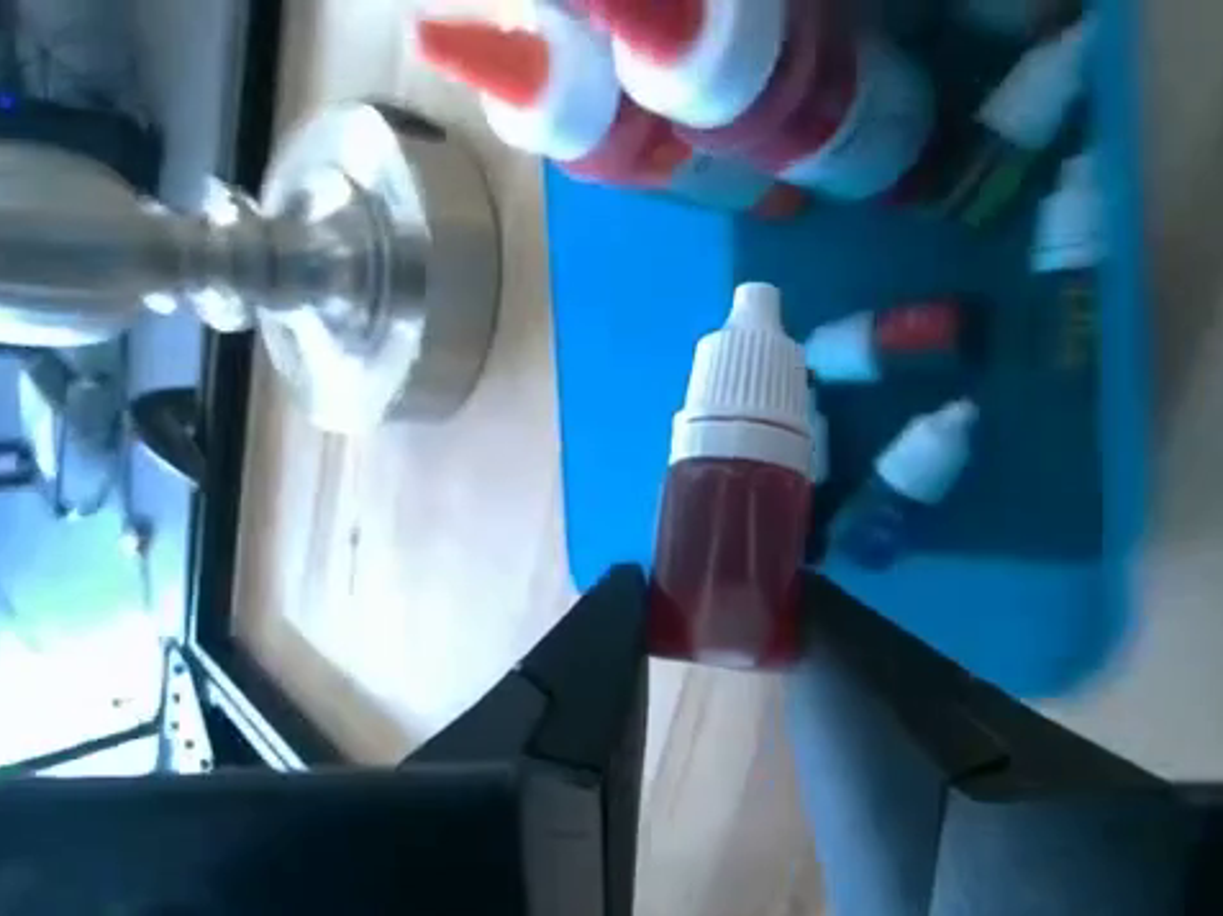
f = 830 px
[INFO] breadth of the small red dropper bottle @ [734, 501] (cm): 1.7
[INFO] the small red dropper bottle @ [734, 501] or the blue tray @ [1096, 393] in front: small red dropper bottle
